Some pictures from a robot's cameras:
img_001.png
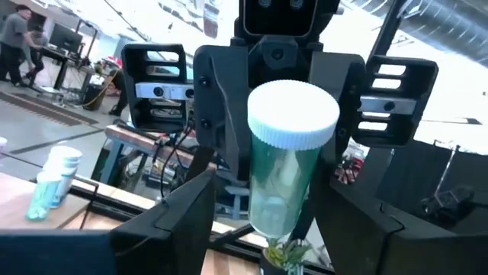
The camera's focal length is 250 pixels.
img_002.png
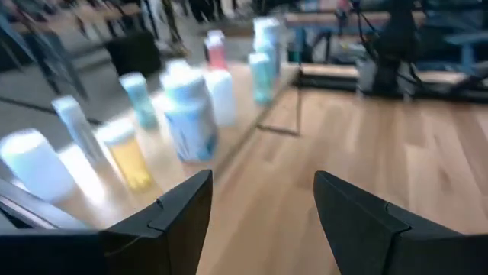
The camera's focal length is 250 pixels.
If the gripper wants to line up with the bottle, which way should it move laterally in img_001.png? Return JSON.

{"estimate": "left"}

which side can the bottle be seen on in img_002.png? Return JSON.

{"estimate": "left"}

